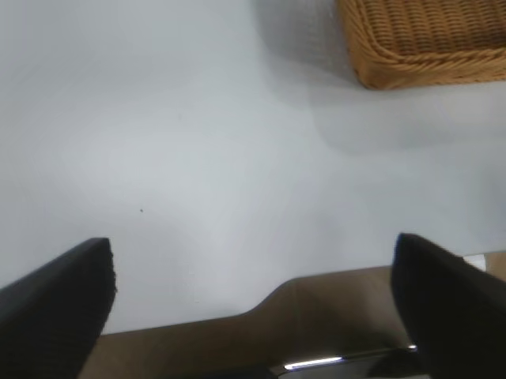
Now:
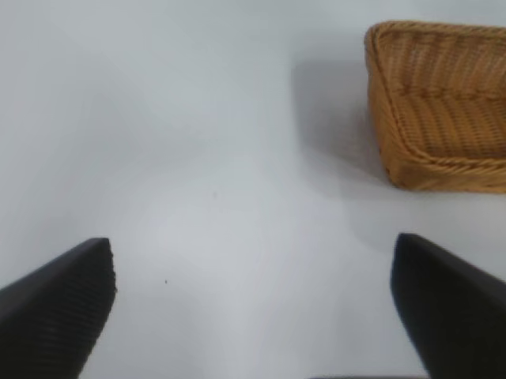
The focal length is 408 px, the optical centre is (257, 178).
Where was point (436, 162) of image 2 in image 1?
[405, 61]
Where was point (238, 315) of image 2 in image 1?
[217, 235]
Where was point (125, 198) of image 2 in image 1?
[84, 131]
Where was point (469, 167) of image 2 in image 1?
[438, 63]
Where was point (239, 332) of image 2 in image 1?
[219, 250]
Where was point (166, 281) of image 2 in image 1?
[141, 211]
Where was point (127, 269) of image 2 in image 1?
[100, 204]
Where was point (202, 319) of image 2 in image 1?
[182, 242]
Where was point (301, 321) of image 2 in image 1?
[278, 233]
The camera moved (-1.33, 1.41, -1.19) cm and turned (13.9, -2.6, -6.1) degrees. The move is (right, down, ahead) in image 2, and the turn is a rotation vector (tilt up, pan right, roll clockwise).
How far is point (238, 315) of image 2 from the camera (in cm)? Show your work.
In image 1: (217, 235)
Lens distortion: small
Without the rotation = (217, 235) rotated by (-13.9, 2.6, 6.1) degrees = (222, 337)
Parallax in y = 337 - 315 = 22 px
Pixels from centre = 337 - 178 = 159 px
Depth = (focal length × move down - pixels from centre × move ahead) / parallax = (408 × 1.41 - 159 × (-1.19)) / 22 = (575.28 - (-189.21)) / 22 = 764.49 / 22 = 34.7 cm
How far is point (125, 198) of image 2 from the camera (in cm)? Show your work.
In image 1: (84, 131)
Lens distortion: small
Without the rotation = (84, 131) rotated by (-13.9, 2.6, 6.1) degrees = (107, 213)
Parallax in x = 107 - 125 = -18 px
Pixels from centre = 107 - 257 = -150 px
Depth = (focal length × move right - pixels from centre × move ahead) / parallax = (408 × (-1.33) - (-150) × (-1.19)) / (-18) = (-542.64 - 178.5) / (-18) = -721.14 / (-18) = 40.1 cm
